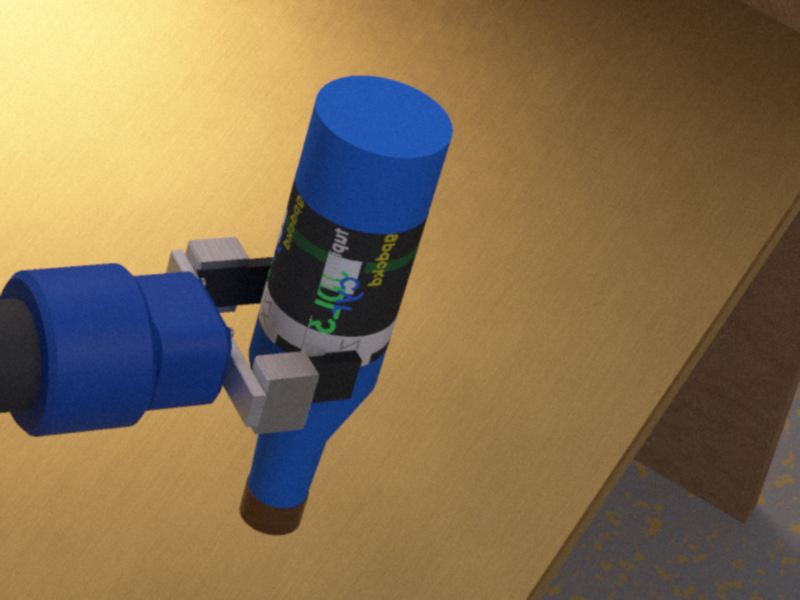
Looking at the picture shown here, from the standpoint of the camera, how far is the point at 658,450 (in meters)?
2.240

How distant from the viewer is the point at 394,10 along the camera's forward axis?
164.9 cm

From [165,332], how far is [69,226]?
43.4cm

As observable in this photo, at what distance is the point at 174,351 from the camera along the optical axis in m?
1.159

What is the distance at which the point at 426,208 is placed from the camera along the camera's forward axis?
1.169 m

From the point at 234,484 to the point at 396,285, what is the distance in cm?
35.1

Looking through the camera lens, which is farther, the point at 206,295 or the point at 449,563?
the point at 449,563

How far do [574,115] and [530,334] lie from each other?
5.80 inches

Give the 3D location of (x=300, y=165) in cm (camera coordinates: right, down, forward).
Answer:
(-4.2, -5.7, 116.7)

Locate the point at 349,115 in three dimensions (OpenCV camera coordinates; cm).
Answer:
(-2.1, -7.8, 115.1)

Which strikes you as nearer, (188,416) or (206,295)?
(206,295)

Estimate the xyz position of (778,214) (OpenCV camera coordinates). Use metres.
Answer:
(0.220, -0.050, 1.591)

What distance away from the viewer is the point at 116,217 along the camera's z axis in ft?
5.192

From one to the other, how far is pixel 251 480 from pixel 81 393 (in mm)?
156

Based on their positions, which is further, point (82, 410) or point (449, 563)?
point (449, 563)

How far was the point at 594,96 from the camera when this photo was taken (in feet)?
5.330

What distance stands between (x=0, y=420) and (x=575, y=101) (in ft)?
1.274

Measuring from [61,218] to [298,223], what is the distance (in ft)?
1.437

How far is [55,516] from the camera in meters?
1.499

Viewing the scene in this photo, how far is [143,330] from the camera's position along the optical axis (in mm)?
1147

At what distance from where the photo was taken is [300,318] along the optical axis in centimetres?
119.0
